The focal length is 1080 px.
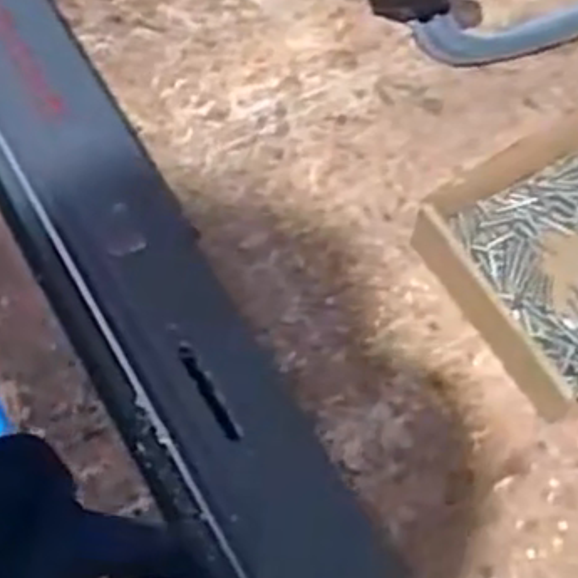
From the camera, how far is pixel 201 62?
2.119 ft

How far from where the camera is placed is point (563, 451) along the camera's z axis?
0.555m

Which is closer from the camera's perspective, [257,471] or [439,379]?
[257,471]

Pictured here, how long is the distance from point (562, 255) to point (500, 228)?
1.46 inches

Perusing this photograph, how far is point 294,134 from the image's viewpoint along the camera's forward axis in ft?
2.068

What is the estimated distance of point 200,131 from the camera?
0.627 m

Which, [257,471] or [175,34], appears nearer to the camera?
[257,471]

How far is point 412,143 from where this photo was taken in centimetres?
63.0

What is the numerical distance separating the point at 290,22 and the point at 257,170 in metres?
0.114

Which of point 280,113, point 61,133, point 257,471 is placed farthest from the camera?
point 280,113

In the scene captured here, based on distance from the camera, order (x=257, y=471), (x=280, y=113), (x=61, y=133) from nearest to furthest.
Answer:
(x=257, y=471), (x=61, y=133), (x=280, y=113)

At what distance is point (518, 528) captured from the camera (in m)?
0.537

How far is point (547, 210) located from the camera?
0.613 meters

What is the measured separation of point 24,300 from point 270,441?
0.557 feet

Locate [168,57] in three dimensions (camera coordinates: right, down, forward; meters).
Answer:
(-0.073, -0.140, 0.644)

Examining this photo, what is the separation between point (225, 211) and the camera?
1.983ft

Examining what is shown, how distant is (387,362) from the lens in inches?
22.52

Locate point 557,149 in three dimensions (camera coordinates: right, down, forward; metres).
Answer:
(0.156, -0.081, 0.624)

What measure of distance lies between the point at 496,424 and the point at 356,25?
267 mm

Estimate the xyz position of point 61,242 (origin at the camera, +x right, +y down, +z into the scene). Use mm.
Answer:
(-118, -24, 554)

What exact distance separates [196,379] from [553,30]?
13.14 inches

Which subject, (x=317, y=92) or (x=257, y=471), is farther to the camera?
(x=317, y=92)

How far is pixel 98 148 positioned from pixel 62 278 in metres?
0.070
